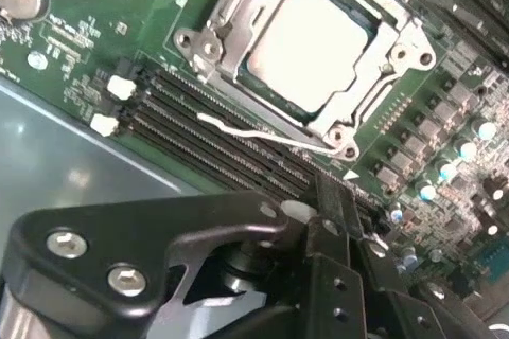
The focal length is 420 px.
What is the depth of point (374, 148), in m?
0.22
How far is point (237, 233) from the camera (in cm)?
10.0
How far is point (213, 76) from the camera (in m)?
0.20
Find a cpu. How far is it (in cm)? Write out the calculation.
Position in the image: (305, 43)
Edges: (281, 95), (339, 7)
Size in the image = √((339 − 281)² + (95 − 7)²) = 105 px
Real size ≈ 4.4 cm
Depth = focal length × real size / size in the image = 420 × 4.4 / 105 = 17.6 cm
